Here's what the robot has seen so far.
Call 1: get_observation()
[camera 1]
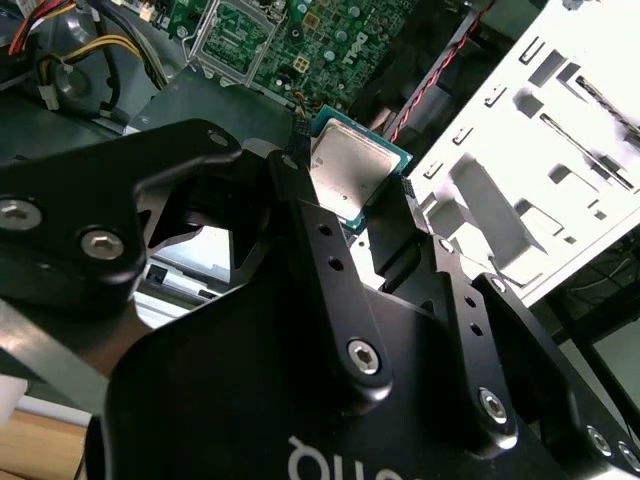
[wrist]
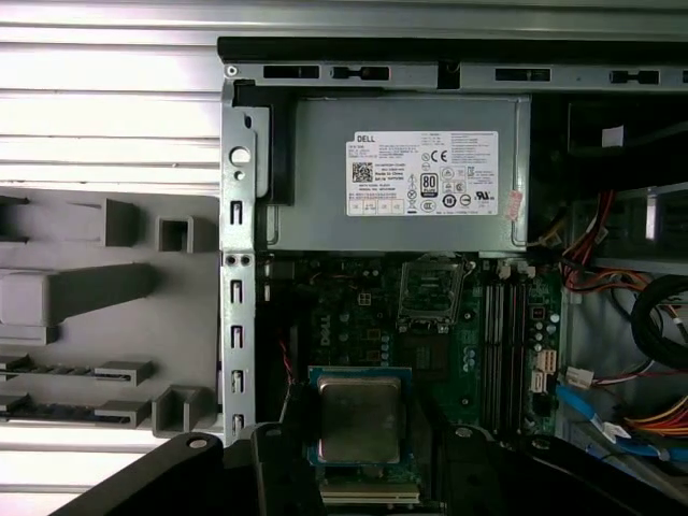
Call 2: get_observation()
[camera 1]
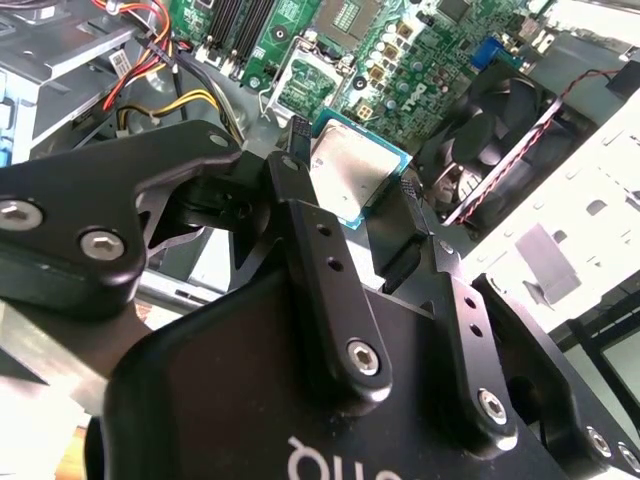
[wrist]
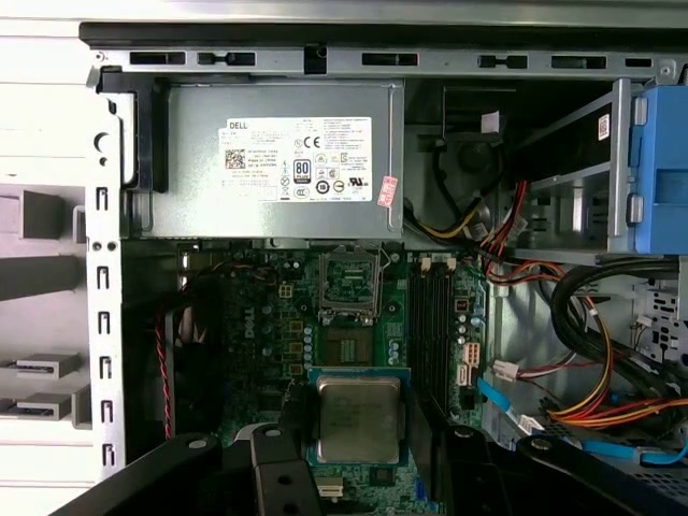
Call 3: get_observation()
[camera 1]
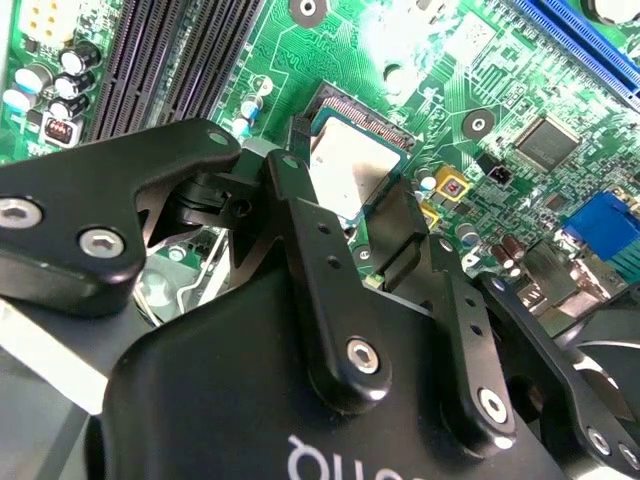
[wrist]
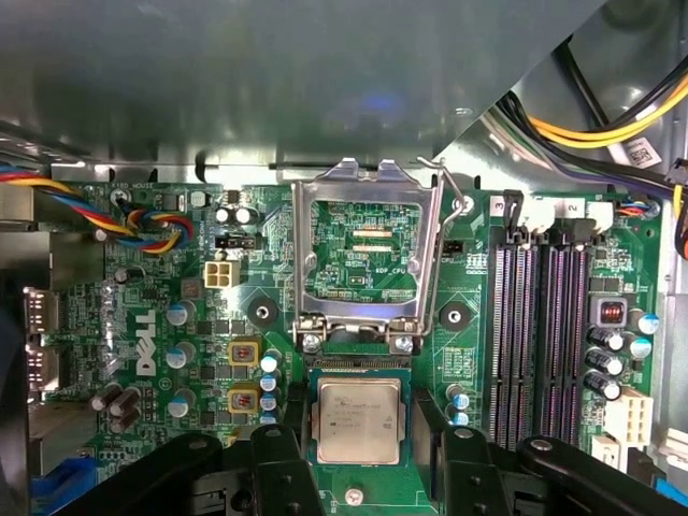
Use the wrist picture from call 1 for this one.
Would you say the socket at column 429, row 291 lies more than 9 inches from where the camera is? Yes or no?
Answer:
yes
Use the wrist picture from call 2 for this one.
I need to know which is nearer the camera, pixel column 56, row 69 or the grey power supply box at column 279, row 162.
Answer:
The grey power supply box at column 279, row 162, it seems.
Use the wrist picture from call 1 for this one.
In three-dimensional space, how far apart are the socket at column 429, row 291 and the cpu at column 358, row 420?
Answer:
I get 8.7 inches.
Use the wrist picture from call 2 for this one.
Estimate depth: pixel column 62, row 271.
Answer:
Around 14.0 inches.
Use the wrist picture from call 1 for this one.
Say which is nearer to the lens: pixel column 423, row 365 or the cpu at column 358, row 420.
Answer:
Pretty sure it's the cpu at column 358, row 420.
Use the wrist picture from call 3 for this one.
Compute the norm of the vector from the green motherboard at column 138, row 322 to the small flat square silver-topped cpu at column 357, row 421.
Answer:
~3.7 inches
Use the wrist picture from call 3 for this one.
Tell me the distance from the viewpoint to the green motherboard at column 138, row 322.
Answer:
Around 6.6 inches.
